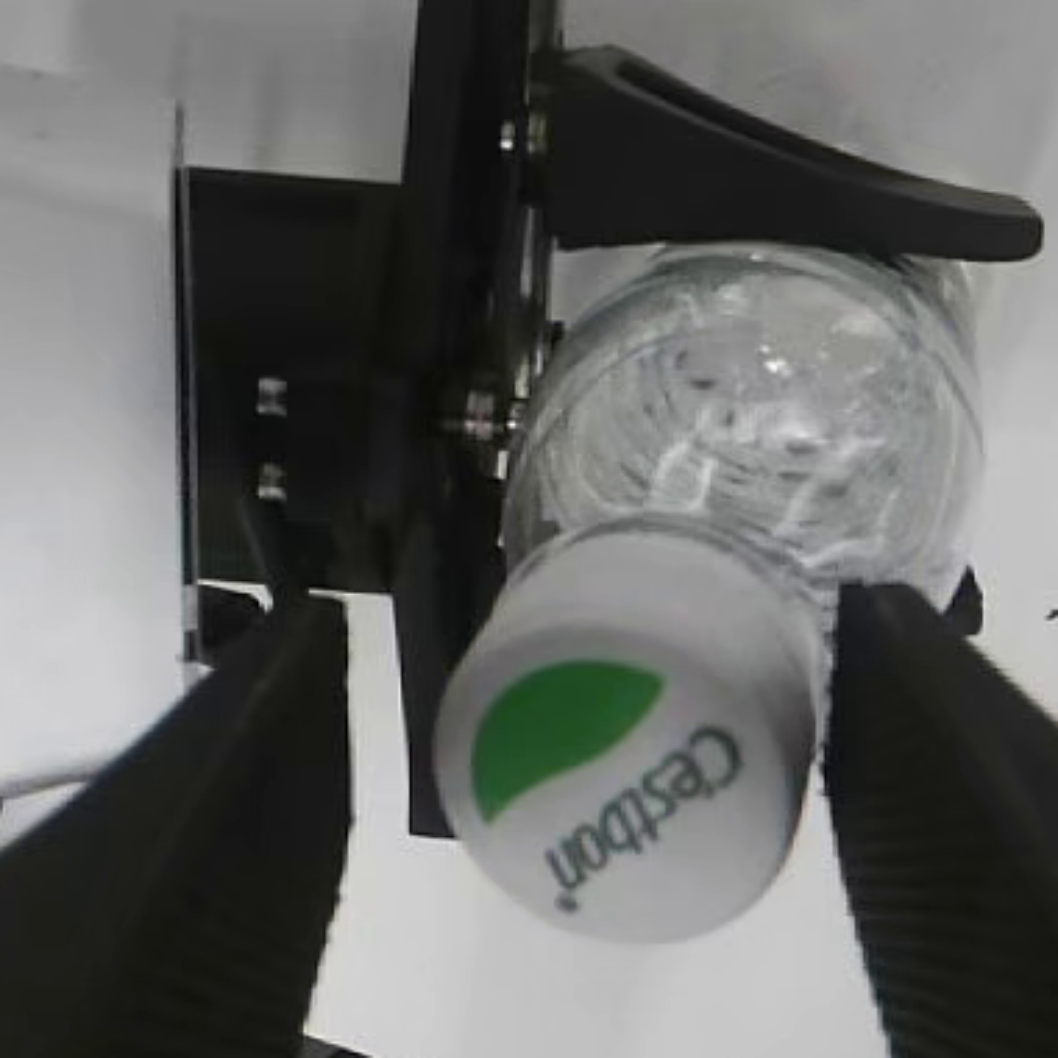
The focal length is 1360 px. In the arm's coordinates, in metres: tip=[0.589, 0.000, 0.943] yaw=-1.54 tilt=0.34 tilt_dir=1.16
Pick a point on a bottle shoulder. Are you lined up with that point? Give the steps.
Bottle shoulder: pixel (753, 416)
Spot straight below the gripper: (592, 689)
Gap right in the picture ≈ 0.005 m
Gap up in the picture ≈ 0.011 m
Picture right, in the arm's axes = (cos(yaw), sin(yaw)) = (cos(-1.54), sin(-1.54)) = (0.031, -1.000)
Picture up, in the arm's axes = (-sin(yaw), cos(yaw)) = (1.000, 0.031)
Move = gap right · picture right + gap up · picture up = 0.005 · (0.031, -1.000) + 0.011 · (1.000, 0.031) = (0.011, -0.005) m
New position = tip + move = (0.589, 0.000) + (0.011, -0.005) = (0.600, -0.005) m
Length of the move = √(0.011² + (-0.005)²) = 0.012 m
Lined up (within 0.02 m)? 0.012 < 0.02, so yes
